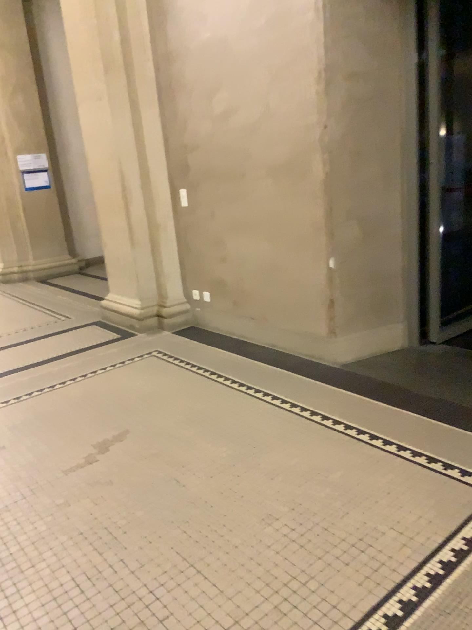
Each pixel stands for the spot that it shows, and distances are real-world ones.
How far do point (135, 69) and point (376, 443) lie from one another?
137 inches

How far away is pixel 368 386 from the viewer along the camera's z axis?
3227 mm

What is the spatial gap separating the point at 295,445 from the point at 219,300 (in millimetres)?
2035

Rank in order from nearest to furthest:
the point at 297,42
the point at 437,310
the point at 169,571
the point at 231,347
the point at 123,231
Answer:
1. the point at 169,571
2. the point at 297,42
3. the point at 437,310
4. the point at 231,347
5. the point at 123,231

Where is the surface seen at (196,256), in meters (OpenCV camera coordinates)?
(-0.33, -0.45, 4.56)

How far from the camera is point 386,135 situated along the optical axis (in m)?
3.42

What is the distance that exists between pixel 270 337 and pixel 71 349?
5.57ft

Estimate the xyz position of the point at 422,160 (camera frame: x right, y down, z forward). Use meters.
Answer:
(1.27, -1.00, 3.55)

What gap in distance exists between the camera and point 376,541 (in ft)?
6.34

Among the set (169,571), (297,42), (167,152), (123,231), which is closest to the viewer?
(169,571)

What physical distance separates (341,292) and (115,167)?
2.40m

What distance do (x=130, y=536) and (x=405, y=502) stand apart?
1117 mm

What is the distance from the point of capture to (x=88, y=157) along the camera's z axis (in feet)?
15.6

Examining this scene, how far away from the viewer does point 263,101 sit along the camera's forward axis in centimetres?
352

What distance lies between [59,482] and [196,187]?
8.60 feet

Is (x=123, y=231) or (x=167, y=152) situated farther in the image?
(x=123, y=231)

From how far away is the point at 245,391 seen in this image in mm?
3346

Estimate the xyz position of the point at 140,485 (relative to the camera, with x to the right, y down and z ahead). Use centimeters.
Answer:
(-44, 82, 243)

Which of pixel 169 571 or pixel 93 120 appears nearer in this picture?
pixel 169 571

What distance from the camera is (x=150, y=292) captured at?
4.85 metres

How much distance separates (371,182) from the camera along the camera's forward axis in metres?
3.45

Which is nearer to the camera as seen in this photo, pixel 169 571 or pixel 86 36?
pixel 169 571

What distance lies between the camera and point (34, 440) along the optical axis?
2.96 meters
